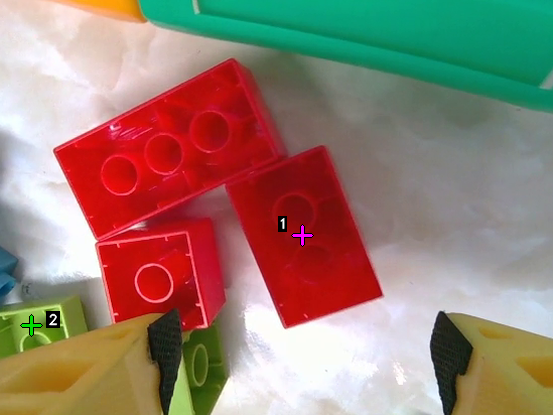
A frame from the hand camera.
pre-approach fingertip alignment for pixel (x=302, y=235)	left 0.000 metres; up 0.007 metres
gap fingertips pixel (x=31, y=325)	0.116 metres
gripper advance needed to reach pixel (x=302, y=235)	0.031 metres
